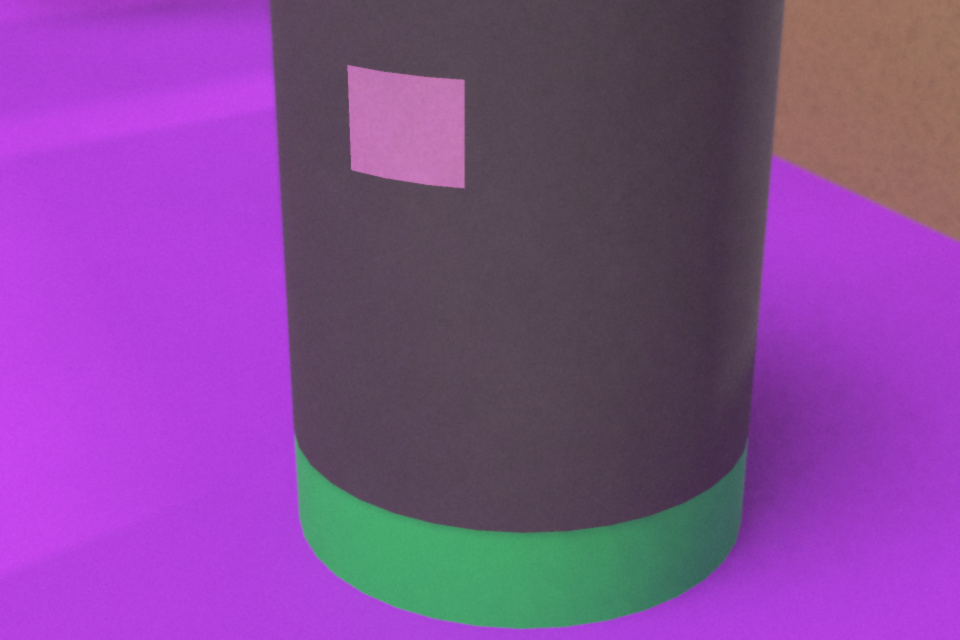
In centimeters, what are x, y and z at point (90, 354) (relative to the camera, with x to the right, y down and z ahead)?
(-7.3, 0.6, 27.6)

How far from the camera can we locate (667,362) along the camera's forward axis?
7.34 inches

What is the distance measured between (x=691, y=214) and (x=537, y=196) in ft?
0.068

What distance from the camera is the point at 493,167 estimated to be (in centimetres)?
17.1

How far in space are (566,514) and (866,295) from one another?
0.136m

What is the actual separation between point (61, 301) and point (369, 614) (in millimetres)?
130

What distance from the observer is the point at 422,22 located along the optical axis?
167mm

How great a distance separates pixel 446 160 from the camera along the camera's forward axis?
17.2cm

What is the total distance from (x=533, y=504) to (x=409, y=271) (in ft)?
0.114

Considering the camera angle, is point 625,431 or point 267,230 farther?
point 267,230

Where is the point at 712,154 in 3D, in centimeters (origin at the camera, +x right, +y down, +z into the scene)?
(2.8, -2.0, 17.9)

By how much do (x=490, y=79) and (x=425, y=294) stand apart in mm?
28

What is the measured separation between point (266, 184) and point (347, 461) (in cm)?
18.3

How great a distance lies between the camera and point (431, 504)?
7.55 inches

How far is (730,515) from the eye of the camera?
210 mm

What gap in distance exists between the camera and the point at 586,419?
0.607ft

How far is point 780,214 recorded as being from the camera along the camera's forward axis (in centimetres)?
34.9

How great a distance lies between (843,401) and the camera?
25.9 cm

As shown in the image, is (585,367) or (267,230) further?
(267,230)

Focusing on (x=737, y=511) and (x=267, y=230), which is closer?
(x=737, y=511)

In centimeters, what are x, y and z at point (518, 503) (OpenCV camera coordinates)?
(0.5, 2.4, 18.9)

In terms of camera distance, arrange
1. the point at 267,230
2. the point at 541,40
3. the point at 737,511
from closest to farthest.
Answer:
the point at 541,40
the point at 737,511
the point at 267,230

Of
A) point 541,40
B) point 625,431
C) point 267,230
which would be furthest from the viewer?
point 267,230
